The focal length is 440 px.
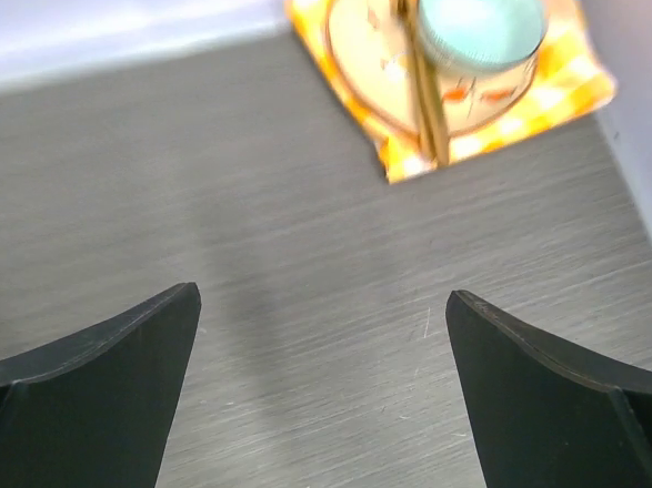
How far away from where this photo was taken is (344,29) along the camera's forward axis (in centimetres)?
40.8

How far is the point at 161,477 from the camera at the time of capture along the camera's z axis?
335 millimetres

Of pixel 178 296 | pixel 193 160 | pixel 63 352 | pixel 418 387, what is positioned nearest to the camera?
pixel 63 352

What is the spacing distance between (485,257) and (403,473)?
198 mm

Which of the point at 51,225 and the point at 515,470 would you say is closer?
the point at 515,470

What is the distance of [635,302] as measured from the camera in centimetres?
39.6

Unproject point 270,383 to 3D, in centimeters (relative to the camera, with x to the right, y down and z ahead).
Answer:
(-4.6, 11.5, 35.7)

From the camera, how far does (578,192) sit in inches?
16.45

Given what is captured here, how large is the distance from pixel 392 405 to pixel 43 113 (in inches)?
16.04

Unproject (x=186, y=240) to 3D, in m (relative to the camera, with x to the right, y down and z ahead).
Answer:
(-0.122, -0.003, 0.380)

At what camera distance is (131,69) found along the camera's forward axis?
41.6 cm

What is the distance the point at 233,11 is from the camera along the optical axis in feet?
1.436

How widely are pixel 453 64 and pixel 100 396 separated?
369mm

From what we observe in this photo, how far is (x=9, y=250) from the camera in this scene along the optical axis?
36.8 cm

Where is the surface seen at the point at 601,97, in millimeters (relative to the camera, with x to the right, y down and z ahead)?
(269, -144, 420)

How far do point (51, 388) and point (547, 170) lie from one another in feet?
1.464

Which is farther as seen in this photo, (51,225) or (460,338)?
(51,225)

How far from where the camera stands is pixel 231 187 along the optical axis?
0.394 m

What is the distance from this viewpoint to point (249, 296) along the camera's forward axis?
37.2cm

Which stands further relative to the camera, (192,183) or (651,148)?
(651,148)

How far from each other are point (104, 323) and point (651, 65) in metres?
0.518

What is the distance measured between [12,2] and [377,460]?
0.487 metres

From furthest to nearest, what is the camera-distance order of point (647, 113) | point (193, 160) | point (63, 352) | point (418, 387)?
point (647, 113), point (193, 160), point (418, 387), point (63, 352)
